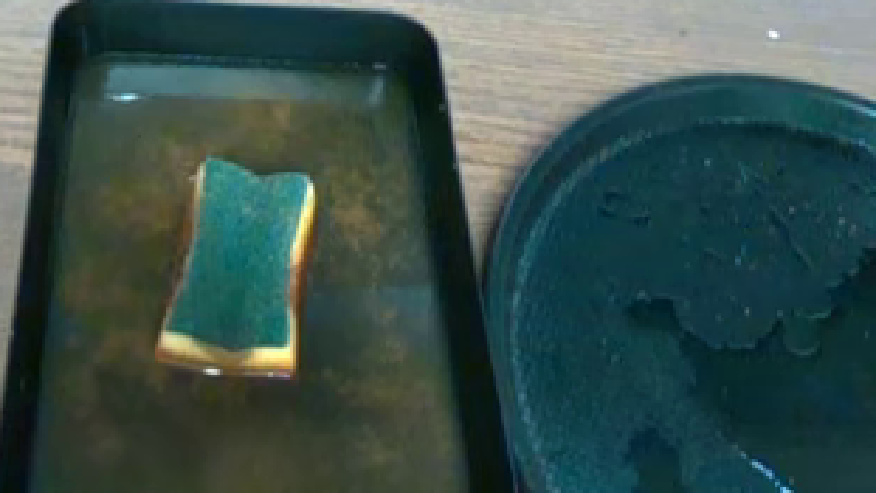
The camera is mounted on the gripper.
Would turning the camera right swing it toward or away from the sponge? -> away from
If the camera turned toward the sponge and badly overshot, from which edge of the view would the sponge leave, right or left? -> right
